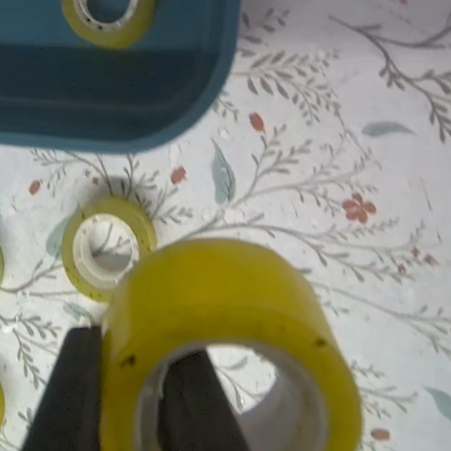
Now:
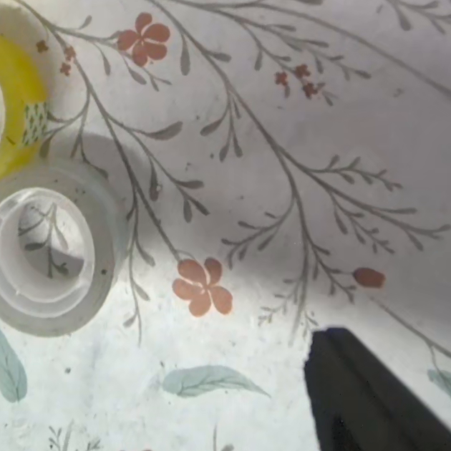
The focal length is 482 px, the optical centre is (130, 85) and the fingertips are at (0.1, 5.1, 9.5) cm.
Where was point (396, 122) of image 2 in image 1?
[369, 336]
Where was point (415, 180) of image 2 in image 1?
[389, 369]
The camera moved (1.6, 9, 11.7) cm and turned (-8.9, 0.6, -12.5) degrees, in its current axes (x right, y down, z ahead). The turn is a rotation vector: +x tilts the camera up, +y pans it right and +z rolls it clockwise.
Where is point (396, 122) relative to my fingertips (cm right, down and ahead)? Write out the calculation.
In image 1: (369, 336)
Lens distortion: small, but non-square pixels can throw off triangulation
Depth by eye ≈ 13.9 cm
Right of the camera = (x - centre x) * depth / focal length = (396 - 130) * 13.9 / 482 = 7.7 cm
Down from the camera = (y - centre y) * depth / focal length = (122 - 85) * 13.9 / 482 = 1.1 cm
Offset = (right, down, depth) - fingertips = (7.7, 1.1, 13.9) - (0.1, 5.1, 9.5) = (7.6, -4.0, 4.4) cm
Is that point where the fingertips would close? no
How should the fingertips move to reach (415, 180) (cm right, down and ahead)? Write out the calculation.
In image 1: (389, 369)
Lens distortion: small, but non-square pixels can throw off triangulation
Depth by eye ≈ 13.8 cm
Right of the camera ≈ 8.2 cm
Down from the camera ≈ 2.5 cm
Offset = (right, down, depth) - fingertips = (8.2, 2.5, 13.8) - (0.1, 5.1, 9.5) = (8.1, -2.6, 4.3) cm
Is that point where the fingertips would close? no
